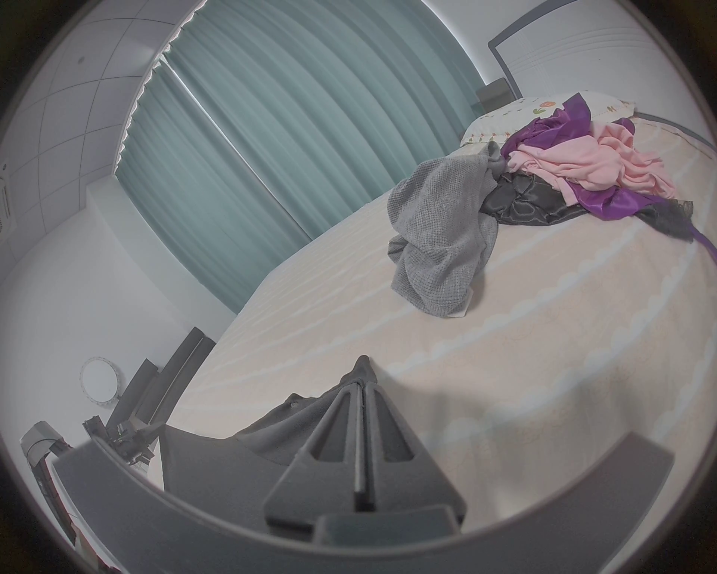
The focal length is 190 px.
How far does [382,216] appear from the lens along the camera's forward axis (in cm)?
64.8

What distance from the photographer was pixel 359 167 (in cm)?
123.6

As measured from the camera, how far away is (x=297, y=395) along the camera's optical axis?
0.24m

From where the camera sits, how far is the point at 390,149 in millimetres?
1144

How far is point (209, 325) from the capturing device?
200.3 cm

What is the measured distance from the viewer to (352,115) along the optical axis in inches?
40.45

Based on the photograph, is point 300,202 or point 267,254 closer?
point 300,202

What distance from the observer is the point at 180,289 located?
70.86 inches

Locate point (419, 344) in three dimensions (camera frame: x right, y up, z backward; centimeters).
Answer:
(6.5, -5.9, -19.4)

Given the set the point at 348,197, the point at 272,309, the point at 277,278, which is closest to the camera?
the point at 272,309

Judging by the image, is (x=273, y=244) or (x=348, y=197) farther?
(x=273, y=244)

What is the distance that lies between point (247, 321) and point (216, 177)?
4.864 feet

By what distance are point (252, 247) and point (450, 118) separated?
1984 mm

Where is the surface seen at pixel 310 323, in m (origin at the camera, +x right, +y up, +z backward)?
(-0.096, -0.073, -0.381)

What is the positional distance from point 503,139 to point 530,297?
707 mm

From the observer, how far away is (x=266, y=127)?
1090 mm

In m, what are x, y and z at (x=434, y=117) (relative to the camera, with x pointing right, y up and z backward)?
(0.510, 1.134, -0.989)

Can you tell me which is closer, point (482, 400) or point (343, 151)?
point (482, 400)

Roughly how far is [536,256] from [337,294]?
338 mm

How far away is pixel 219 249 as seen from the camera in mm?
1792

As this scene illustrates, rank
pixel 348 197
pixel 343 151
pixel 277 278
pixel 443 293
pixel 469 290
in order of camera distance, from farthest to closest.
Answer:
pixel 348 197
pixel 343 151
pixel 277 278
pixel 469 290
pixel 443 293

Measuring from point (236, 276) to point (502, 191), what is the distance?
2.40 meters

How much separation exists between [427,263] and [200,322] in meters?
2.64
